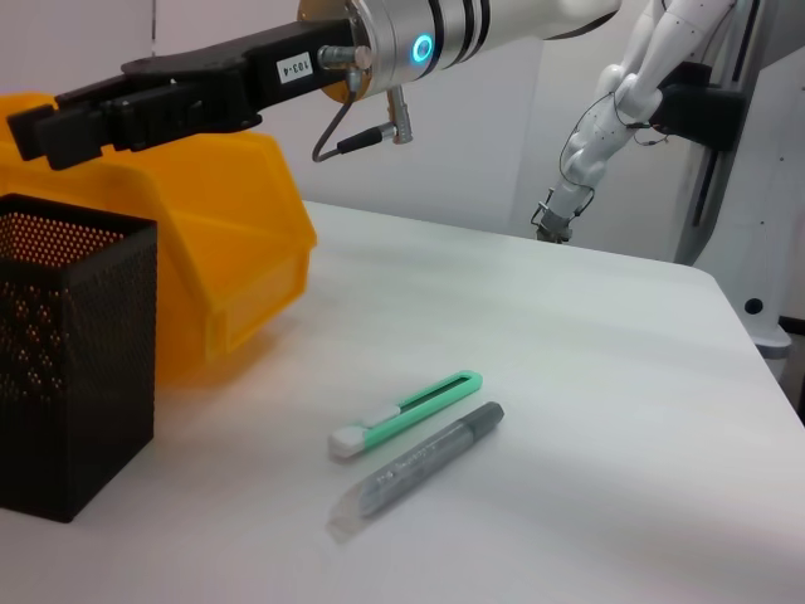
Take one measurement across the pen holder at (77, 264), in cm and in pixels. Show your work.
Real size ≈ 12.9 cm
Opposite edges: (78, 208), (78, 511)
Size in the image = 511 − 208 = 303 px
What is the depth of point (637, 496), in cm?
37.6
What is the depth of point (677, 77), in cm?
186.9
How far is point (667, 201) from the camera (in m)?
2.305
